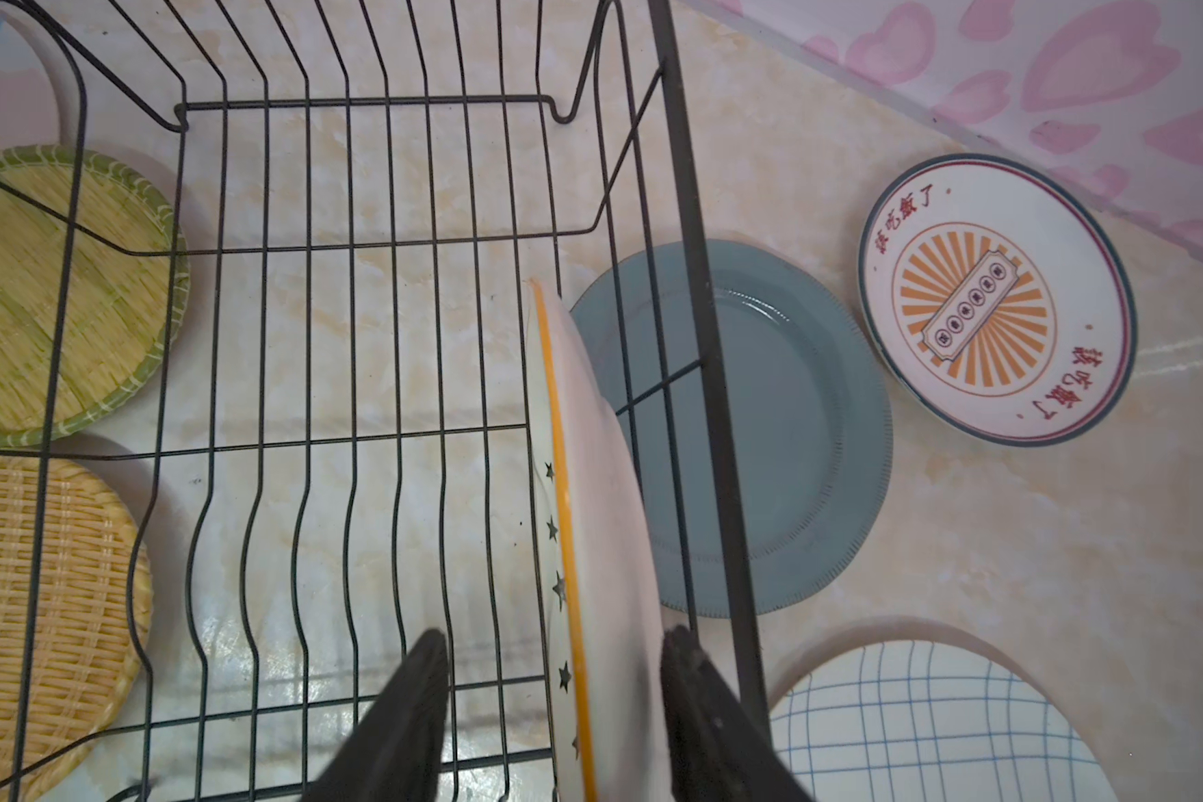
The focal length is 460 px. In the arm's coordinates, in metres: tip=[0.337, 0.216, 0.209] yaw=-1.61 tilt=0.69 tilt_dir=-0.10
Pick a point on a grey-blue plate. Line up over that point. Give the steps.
Grey-blue plate: at (772, 435)
Going straight down, the gripper lands at: (530, 554)
Offset right in the picture ≈ 0.160 m
Offset up in the picture ≈ 0.068 m
Picture right, in the arm's axes = (cos(yaw), sin(yaw)) = (cos(-1.61), sin(-1.61)) = (-0.039, -0.999)
Picture up, in the arm's axes = (-sin(yaw), cos(yaw)) = (0.999, -0.039)
Move = offset right × picture right + offset up × picture up = 0.160 × (-0.039, -0.999) + 0.068 × (0.999, -0.039) = (0.062, -0.162) m
New position = tip + move = (0.337, 0.216) + (0.062, -0.162) = (0.399, 0.054) m
Distance to move = √(0.062² + (-0.162)²) = 0.173 m
Already lined up (within 0.02 m)? 0.173 ≥ 0.02, so no
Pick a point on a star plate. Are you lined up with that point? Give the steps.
Star plate: at (580, 549)
Going straight down, the gripper lands at: (530, 554)
Offset right in the picture ≈ 0.005 m
Offset up in the picture ≈ 0.021 m
Picture right, in the arm's axes = (cos(yaw), sin(yaw)) = (cos(-1.61), sin(-1.61)) = (-0.039, -0.999)
Picture up, in the arm's axes = (-sin(yaw), cos(yaw)) = (0.999, -0.039)
Move = offset right × picture right + offset up × picture up = 0.005 × (-0.039, -0.999) + 0.021 × (0.999, -0.039) = (0.021, -0.006) m
New position = tip + move = (0.337, 0.216) + (0.021, -0.006) = (0.358, 0.210) m
Distance to move = √(0.021² + (-0.006)²) = 0.022 m
Lined up (within 0.02 m)? 0.022 ≥ 0.02, so no
